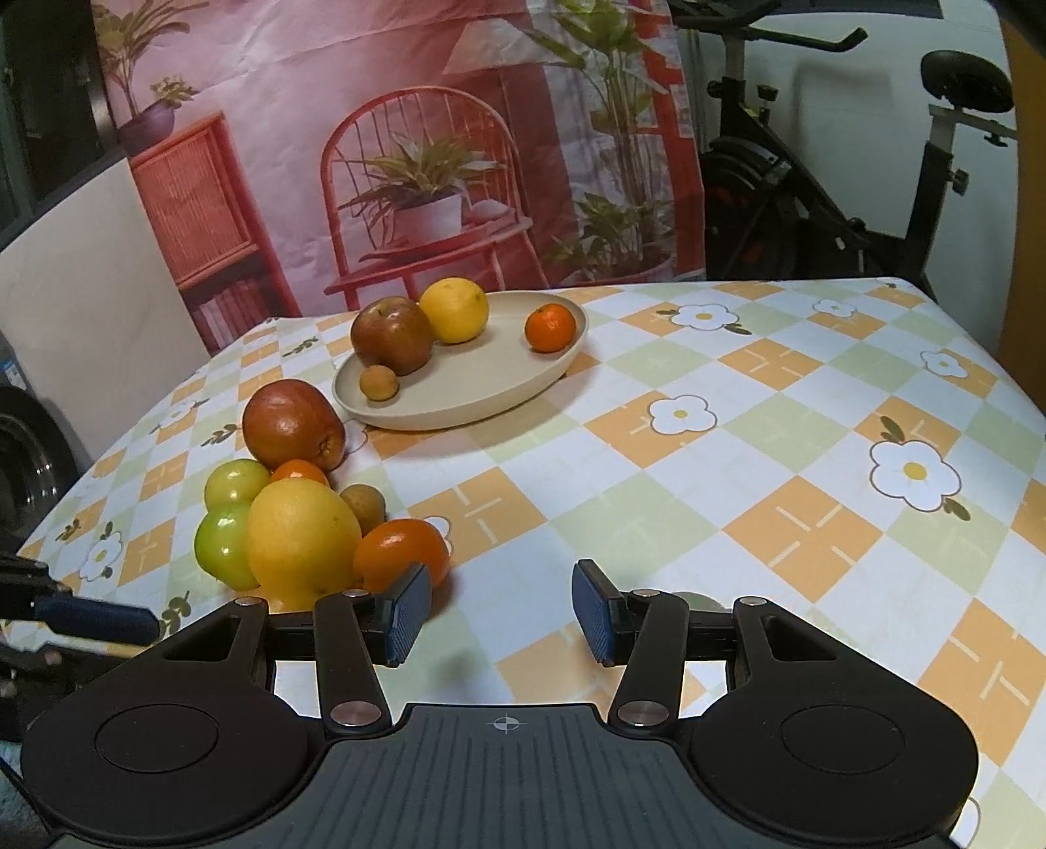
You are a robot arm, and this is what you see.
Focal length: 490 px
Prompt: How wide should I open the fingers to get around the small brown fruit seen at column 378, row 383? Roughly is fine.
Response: 3 cm

